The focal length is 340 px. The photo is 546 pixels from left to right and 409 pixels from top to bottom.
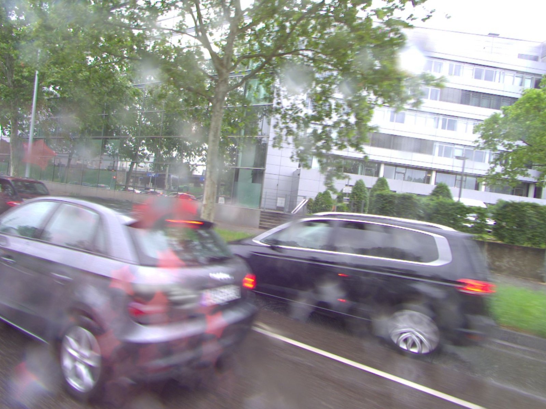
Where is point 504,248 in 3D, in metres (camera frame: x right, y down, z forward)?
(9.98, 1.84, 14.57)

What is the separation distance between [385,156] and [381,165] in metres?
1.25

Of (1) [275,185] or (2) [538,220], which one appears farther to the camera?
(1) [275,185]

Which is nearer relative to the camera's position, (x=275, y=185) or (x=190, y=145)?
(x=190, y=145)

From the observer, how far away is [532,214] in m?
14.6

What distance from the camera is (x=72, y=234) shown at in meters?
3.19

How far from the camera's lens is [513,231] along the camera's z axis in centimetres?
1475

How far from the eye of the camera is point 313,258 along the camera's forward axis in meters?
4.87

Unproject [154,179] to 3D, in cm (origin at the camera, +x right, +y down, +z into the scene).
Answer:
(-931, -185, 2625)

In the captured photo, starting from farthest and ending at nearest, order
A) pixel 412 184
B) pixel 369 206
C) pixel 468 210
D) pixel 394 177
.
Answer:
pixel 394 177
pixel 412 184
pixel 369 206
pixel 468 210

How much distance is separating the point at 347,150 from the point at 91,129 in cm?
1496

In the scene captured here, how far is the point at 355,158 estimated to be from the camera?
46.3m

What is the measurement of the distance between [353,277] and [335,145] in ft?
22.8

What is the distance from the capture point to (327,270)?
4656 mm

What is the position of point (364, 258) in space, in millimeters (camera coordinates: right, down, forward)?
(1227, 696, 4497)

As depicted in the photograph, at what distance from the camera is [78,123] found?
17.6 m

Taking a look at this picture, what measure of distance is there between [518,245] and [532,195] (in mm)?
43405

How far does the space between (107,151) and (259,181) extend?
1166 inches

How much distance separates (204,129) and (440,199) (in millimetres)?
13238

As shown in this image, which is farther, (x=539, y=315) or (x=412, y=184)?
(x=412, y=184)

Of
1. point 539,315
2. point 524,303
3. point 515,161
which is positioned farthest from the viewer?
point 515,161

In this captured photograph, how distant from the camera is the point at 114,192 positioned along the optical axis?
1136 inches

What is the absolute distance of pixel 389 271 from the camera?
436 centimetres
